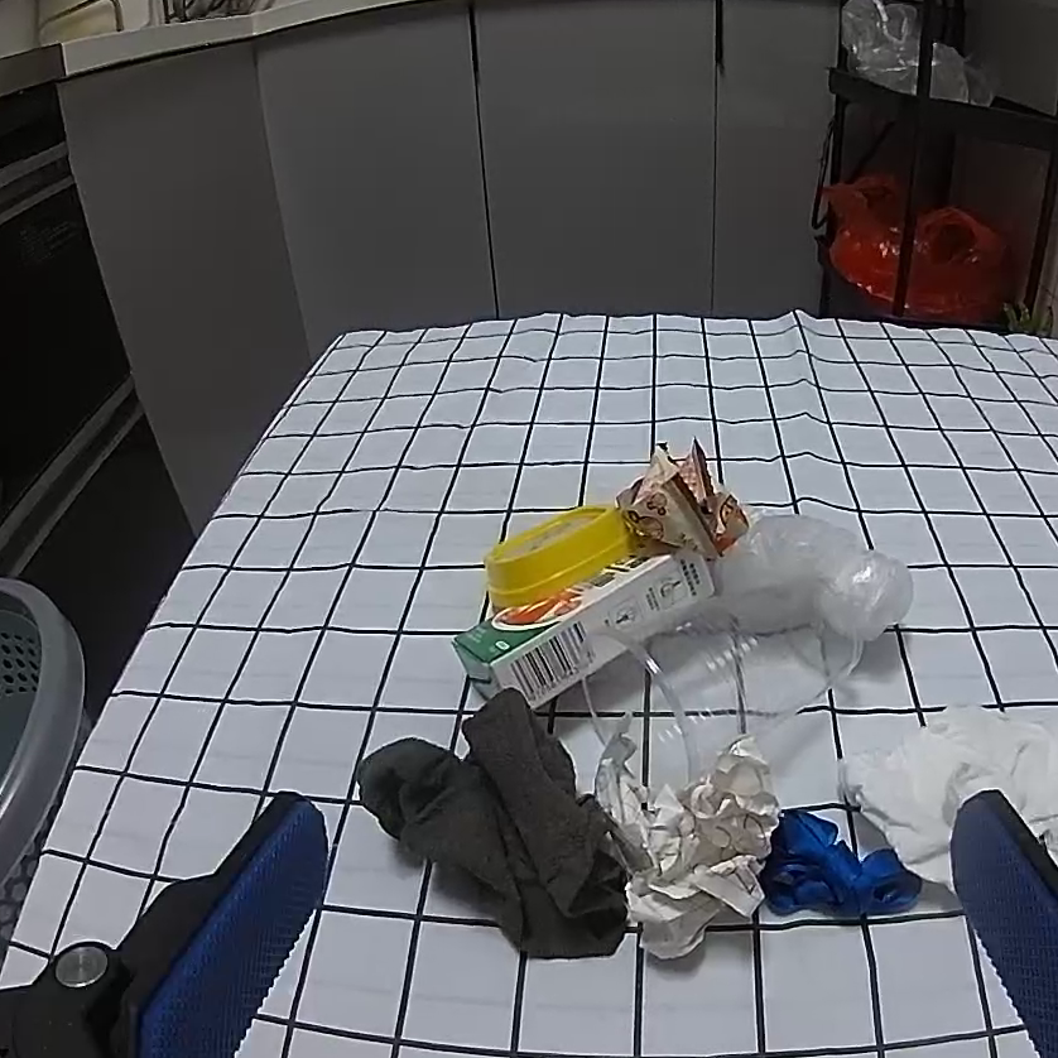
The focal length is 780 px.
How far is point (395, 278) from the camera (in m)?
1.158
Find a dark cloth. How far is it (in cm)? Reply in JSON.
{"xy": [505, 816], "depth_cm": 24.4}
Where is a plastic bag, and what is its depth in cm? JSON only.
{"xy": [884, 29], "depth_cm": 71.4}
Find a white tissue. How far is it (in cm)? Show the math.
Pixel: (695, 845)
Endpoints: (622, 851), (779, 814)
Apparent size = √((779 − 622)² + (851 − 814)²) = 161 px
Actual size ≈ 4.9 cm
Depth = focal length × actual size ÷ apparent size = 780 × 4.9 ÷ 161 = 23.7 cm
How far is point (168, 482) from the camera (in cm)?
82.2
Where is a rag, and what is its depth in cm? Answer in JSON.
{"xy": [912, 788], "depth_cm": 25.8}
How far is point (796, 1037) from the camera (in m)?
0.215
